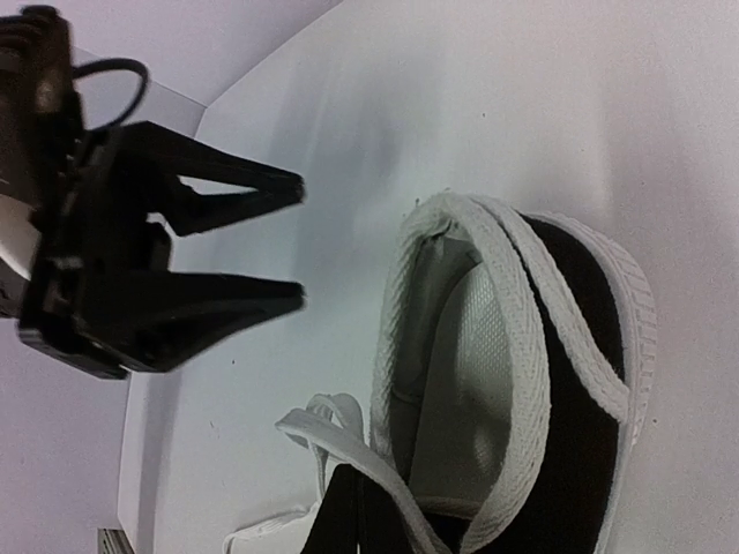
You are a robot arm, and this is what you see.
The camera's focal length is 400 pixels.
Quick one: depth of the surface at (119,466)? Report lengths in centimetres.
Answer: About 50.2 centimetres.
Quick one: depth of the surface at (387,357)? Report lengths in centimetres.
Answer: About 9.4 centimetres.
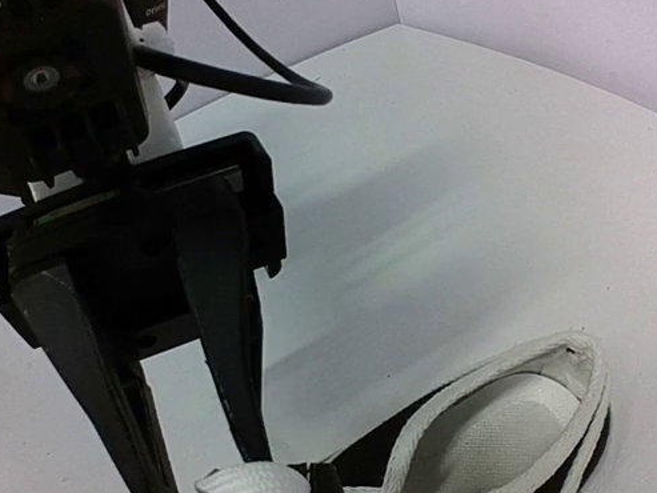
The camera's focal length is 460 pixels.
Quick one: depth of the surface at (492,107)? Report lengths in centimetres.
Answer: About 41.4 centimetres.
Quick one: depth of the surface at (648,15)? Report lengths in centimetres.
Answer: About 31.5 centimetres.
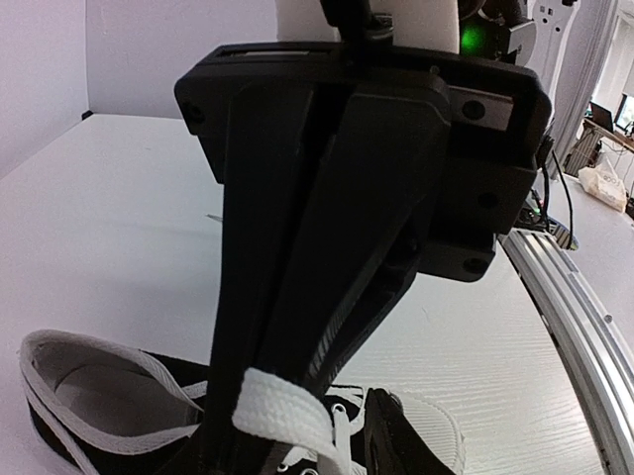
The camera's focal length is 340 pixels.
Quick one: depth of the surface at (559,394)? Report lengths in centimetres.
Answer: About 22.1 centimetres.
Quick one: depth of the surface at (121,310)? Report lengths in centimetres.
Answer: About 23.4 centimetres.
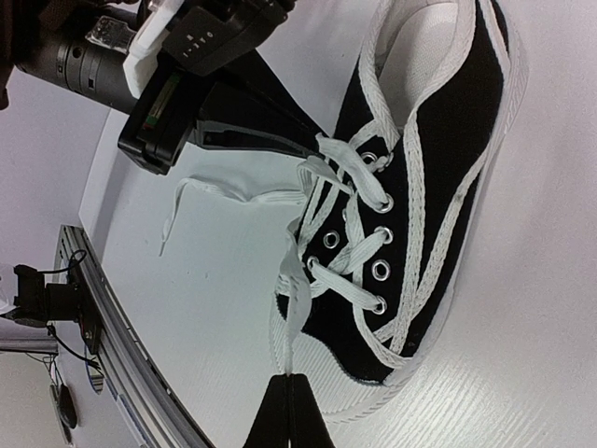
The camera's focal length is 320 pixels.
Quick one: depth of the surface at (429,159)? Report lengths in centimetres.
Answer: About 10.5 centimetres.
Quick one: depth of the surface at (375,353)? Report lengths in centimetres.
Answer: About 13.0 centimetres.
